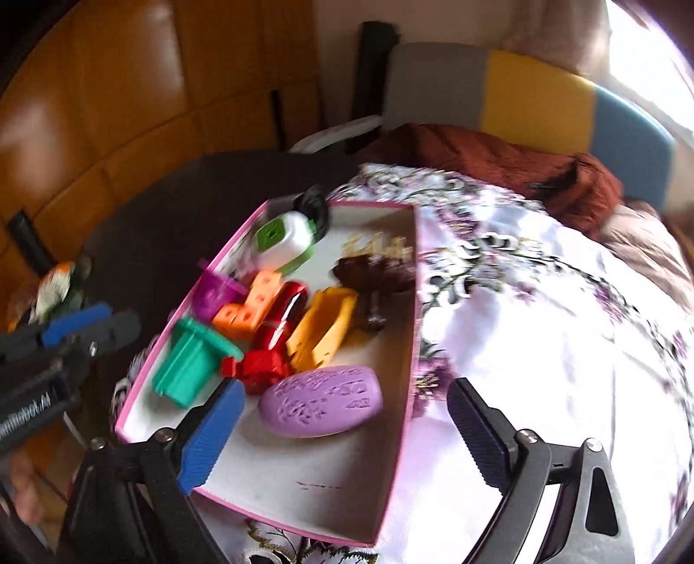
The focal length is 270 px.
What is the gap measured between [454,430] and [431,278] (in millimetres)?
139

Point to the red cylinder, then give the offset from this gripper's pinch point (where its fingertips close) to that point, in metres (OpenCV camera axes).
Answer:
[282, 319], offset (-0.046, -0.025, 0.060)

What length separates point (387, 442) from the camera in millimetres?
146

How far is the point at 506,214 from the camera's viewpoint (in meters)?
0.32

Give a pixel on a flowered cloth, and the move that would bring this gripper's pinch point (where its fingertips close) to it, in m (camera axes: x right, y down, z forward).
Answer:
[542, 347], offset (0.168, 0.001, 0.051)

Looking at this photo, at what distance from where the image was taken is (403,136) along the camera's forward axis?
682mm

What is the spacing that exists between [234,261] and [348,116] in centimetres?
131.8

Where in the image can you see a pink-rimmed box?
(408,330)

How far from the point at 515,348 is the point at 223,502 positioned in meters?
0.23

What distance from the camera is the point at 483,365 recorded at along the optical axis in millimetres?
178

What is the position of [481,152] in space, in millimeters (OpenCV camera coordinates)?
(361, -399, 556)

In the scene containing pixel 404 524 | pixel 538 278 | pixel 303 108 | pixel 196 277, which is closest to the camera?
pixel 404 524

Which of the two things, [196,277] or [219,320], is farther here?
[196,277]

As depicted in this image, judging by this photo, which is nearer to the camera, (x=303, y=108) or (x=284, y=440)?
(x=284, y=440)

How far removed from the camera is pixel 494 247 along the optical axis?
0.27 metres

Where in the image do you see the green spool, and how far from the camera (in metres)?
(191, 362), 0.162 metres

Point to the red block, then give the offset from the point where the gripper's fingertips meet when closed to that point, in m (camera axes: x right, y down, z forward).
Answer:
(260,367), offset (-0.054, 0.003, 0.028)

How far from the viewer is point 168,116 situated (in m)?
0.59

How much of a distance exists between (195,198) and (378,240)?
44.1cm

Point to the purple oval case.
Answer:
(321, 406)

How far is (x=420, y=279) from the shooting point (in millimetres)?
195

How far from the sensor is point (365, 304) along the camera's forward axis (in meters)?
0.20

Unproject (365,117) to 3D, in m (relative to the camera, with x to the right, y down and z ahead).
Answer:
(0.075, -0.702, 0.829)
